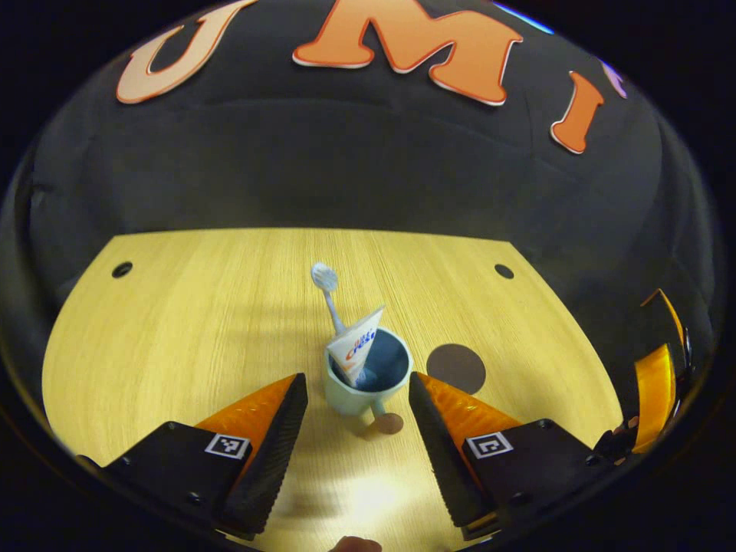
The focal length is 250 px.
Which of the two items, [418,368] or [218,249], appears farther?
[218,249]

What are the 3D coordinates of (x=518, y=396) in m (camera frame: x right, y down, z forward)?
(0.231, 0.204, 0.277)

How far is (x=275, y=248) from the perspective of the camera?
0.45m

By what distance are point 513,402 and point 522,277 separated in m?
0.36

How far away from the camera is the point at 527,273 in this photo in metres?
0.55

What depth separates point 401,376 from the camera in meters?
0.21

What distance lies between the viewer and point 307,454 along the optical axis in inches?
7.61

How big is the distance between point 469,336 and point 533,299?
0.24 meters

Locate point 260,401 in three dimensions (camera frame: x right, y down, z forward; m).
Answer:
(-0.054, 0.072, 0.101)

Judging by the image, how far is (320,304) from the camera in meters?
0.36

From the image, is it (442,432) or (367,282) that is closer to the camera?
(442,432)

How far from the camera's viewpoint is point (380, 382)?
255mm

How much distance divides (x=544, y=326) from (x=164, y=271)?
77.1cm

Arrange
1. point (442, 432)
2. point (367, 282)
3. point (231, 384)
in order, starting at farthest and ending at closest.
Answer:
1. point (367, 282)
2. point (231, 384)
3. point (442, 432)

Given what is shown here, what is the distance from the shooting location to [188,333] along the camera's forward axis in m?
0.28

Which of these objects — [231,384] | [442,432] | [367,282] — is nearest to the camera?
[442,432]

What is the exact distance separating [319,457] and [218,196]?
0.51 m

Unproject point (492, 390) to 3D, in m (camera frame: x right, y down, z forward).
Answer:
(0.182, 0.185, 0.284)

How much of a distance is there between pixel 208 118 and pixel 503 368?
0.68 m

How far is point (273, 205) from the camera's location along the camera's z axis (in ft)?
1.43

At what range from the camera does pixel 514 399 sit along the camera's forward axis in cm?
27.4

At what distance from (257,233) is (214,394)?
0.37m

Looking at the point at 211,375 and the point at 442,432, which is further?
the point at 211,375
